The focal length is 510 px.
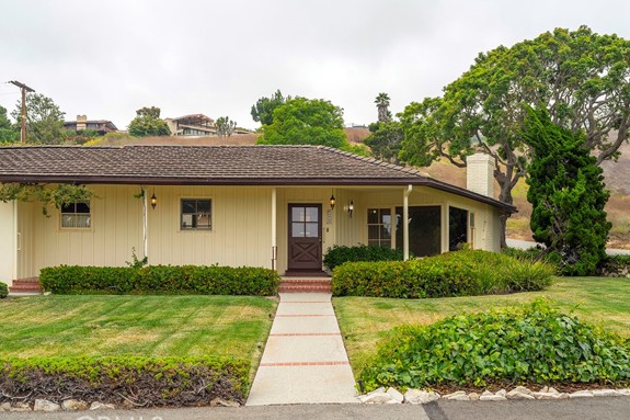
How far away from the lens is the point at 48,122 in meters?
56.3

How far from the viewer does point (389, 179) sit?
13011mm

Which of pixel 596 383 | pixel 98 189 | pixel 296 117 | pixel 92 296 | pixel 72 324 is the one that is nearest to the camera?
pixel 596 383

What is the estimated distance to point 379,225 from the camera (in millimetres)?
16683

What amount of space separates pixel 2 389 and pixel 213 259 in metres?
8.99

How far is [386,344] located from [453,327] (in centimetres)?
87

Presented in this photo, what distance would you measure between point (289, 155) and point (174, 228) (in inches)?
162

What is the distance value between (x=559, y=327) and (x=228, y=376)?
362 centimetres

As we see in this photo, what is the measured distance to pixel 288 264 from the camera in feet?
49.0

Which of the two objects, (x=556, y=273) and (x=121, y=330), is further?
(x=556, y=273)

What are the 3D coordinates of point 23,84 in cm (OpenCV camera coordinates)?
(-1656, -709, 2891)

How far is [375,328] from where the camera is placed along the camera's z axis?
8330mm

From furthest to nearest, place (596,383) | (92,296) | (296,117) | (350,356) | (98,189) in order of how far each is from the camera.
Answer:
(296,117) → (98,189) → (92,296) → (350,356) → (596,383)

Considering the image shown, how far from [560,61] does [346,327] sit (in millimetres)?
21601

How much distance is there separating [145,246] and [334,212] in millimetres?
5335

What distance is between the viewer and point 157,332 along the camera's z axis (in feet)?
26.1

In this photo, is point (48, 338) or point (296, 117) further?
point (296, 117)

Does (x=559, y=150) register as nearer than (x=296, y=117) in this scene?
Yes

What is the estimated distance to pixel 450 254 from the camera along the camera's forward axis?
13.7 m

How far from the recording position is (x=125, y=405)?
5.03 meters

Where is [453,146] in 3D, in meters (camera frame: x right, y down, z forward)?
(7.20, -3.32, 27.00)

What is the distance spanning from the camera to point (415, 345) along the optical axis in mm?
5878

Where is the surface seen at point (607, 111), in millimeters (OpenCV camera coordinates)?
(13628, -4596, 24223)
